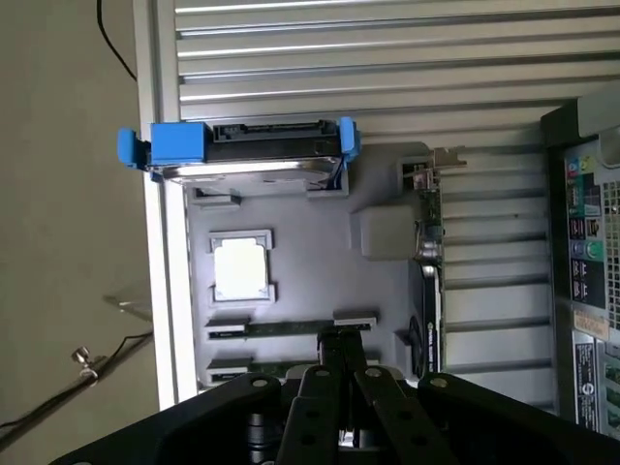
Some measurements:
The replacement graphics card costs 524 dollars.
Query: Say the depth of the grey parts tray at <310, 218>.
Result: I'd estimate 34 cm.
Query: How far away from the viewer does the spot at pixel <504, 240> sit?
Result: I'd say 34 cm.
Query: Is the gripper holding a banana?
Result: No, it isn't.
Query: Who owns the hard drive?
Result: I can't tell who owns it from the photo.
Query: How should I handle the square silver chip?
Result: Hold it gently by its edges.
Query: Is the spot at pixel <579, 173> or the spot at pixel <94, 168> the nearer one?
Result: The spot at pixel <579, 173> is in front.
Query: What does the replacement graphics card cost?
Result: The replacement graphics card costs 524 dollars.
